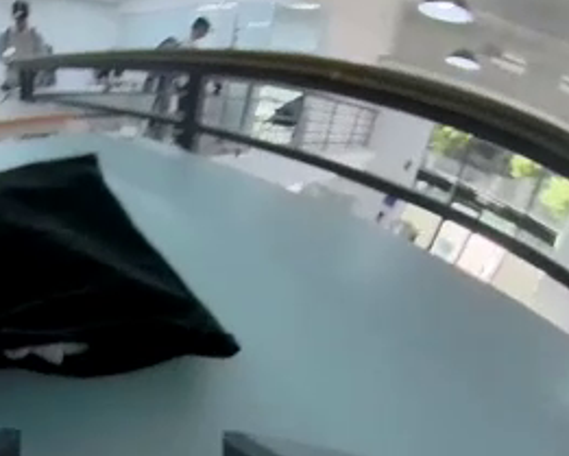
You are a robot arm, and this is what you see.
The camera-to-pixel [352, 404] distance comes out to 9.9 inches.
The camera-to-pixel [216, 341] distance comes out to 9.1 inches.
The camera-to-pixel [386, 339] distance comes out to 13.7 inches.
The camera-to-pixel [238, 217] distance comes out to 20.1 inches.
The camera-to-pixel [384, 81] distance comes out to 29.6 inches.
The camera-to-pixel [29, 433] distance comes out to 4.9 inches.
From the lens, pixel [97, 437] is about 5.7 inches away.
